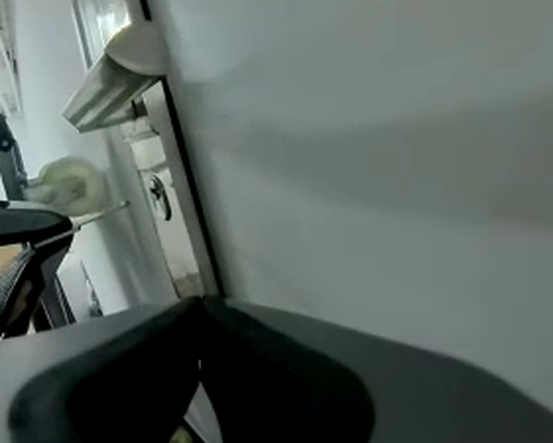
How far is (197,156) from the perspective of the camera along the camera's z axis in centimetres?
18.7

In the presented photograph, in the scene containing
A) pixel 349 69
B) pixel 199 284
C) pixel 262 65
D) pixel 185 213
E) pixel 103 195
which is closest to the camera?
pixel 349 69

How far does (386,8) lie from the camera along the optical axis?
79 millimetres

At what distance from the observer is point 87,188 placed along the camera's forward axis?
49.4 centimetres

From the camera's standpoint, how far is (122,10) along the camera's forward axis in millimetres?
151

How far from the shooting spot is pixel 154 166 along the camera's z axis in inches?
8.07

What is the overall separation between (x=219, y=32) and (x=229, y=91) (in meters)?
0.03

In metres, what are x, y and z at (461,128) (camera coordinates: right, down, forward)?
(0.058, -0.025, 0.085)

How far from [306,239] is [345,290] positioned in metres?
0.03

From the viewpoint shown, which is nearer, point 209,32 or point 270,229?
point 209,32

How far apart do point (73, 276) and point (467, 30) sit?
2.35m

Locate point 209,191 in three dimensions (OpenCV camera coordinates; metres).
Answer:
(-0.044, -0.019, 0.194)

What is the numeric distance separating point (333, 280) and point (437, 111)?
0.298ft

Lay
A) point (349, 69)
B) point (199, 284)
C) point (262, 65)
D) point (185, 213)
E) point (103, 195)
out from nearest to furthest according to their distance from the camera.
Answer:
point (349, 69) → point (262, 65) → point (185, 213) → point (199, 284) → point (103, 195)

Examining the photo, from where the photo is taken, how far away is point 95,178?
0.50 meters

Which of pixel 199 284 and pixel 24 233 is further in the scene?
pixel 199 284

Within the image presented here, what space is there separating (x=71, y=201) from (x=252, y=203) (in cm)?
48.7

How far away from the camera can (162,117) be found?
0.18 meters

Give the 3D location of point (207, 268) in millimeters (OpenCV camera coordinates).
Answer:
(-52, 37, 228)

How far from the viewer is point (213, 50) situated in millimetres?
134

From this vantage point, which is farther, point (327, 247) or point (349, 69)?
point (327, 247)

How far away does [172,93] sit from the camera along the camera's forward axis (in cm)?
17.6
